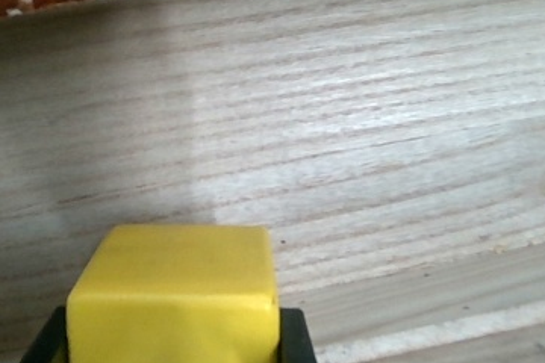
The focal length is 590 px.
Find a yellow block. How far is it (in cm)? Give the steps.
Location: (174, 310)
Opposite edges: (70, 353), (276, 353)
Span in pixels = 276 - 70 = 206 px
Real span: about 4.7 cm
Distance from the camera = focal length * real span / span in pixels = 590 * 4.7 / 206 = 13.5 cm
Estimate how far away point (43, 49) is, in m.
0.207
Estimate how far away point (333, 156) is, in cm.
22.5
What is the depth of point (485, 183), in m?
0.234
